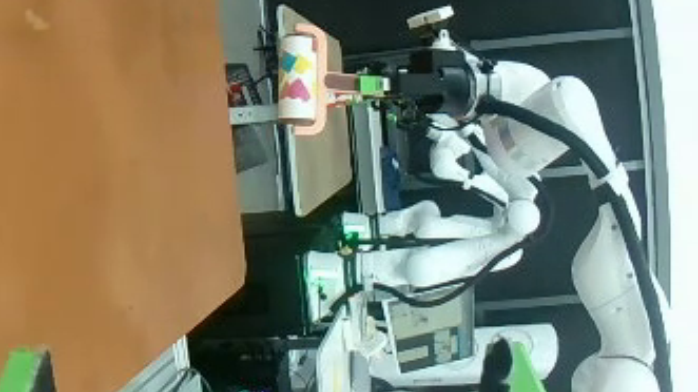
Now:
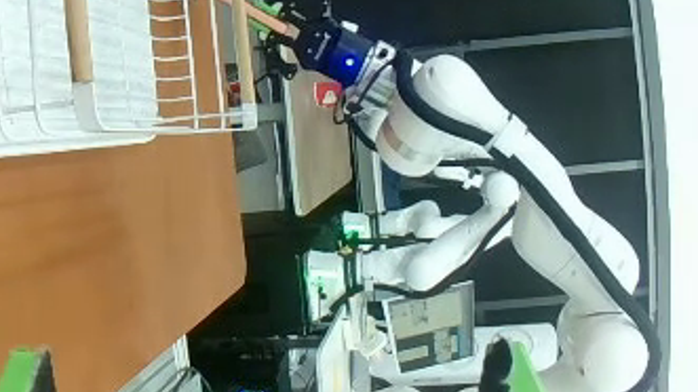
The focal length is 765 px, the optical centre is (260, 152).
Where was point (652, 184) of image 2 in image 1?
[652, 185]
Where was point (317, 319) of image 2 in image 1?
[317, 319]
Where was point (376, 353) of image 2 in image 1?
[376, 353]
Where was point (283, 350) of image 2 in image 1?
[283, 351]
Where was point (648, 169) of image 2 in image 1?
[648, 170]
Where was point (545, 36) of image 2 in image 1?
[545, 37]
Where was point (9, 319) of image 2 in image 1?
[9, 319]
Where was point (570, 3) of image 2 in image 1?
[570, 3]
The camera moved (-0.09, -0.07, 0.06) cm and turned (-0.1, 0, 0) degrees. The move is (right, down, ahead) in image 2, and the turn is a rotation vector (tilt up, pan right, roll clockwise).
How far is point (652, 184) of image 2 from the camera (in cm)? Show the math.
In image 1: (652, 185)
Lens distortion: too large to triangulate
Depth ≈ 322.8 cm
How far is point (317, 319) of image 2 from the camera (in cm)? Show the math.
In image 1: (317, 319)
Lens distortion: small
With the camera's turn undone = (317, 319) rotated by (0.1, 0, 0) degrees = (317, 318)
Shift in y = 318 - 319 = -1 px, too small to triangulate
Depth ≈ 202.9 cm
